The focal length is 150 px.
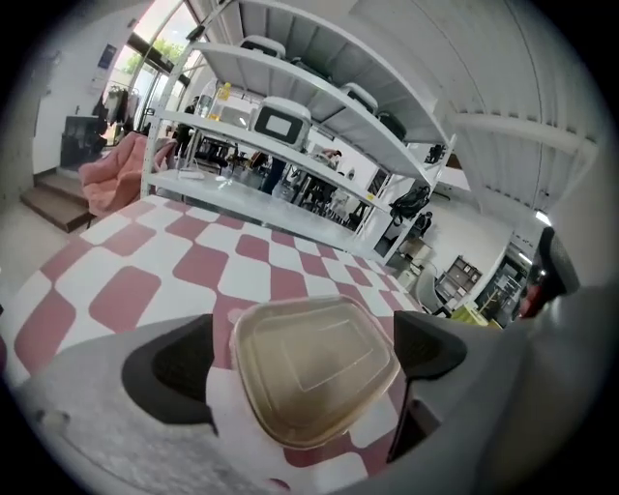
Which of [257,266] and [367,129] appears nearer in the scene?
[257,266]

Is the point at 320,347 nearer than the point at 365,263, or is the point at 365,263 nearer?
the point at 320,347

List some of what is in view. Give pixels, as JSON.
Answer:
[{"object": "clear lidded container", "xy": [314, 378]}, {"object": "white shelf rack", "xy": [291, 92]}]

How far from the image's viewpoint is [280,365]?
0.132 metres

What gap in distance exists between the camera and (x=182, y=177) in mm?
764

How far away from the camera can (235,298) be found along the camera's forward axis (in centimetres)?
18.2

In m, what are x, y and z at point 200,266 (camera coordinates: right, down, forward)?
(-0.168, 0.032, 0.194)

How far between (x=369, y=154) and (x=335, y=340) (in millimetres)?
1817

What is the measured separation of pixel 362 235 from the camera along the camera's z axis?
200.8 centimetres

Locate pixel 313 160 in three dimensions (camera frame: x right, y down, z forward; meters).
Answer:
(0.026, -0.505, 0.795)

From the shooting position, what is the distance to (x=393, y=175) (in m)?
1.647

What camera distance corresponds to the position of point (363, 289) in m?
0.351

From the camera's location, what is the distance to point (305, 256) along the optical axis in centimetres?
36.3

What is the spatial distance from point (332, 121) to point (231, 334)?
4.949 ft

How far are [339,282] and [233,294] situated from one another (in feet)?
0.760

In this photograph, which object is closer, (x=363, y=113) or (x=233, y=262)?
(x=233, y=262)

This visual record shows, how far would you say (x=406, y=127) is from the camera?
1142 millimetres

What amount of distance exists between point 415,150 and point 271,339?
2.338 m
